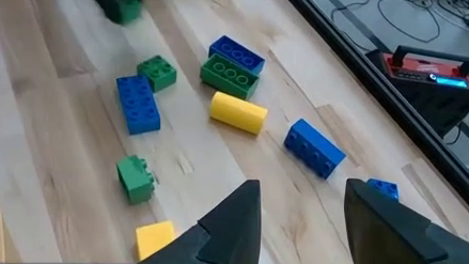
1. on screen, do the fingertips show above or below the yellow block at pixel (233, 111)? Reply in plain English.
The fingertips appear below the yellow block at pixel (233, 111) in the photo.
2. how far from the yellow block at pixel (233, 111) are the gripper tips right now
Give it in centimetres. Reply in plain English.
27.6 centimeters, roughly.
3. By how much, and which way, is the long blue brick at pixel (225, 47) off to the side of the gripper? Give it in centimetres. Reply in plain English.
My estimate is 6.3 centimeters left.
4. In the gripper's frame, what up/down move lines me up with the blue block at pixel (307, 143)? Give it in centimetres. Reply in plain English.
Go 8.1 centimeters down.
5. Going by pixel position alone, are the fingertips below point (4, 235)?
No.
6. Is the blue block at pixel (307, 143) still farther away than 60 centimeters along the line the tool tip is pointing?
No
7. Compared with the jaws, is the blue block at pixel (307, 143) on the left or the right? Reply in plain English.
Easy: right.
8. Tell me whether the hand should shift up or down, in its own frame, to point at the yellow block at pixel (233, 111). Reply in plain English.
It's down in the gripper's frame.
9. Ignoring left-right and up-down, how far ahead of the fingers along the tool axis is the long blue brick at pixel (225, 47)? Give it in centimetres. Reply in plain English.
I'd say 35.4 centimeters.
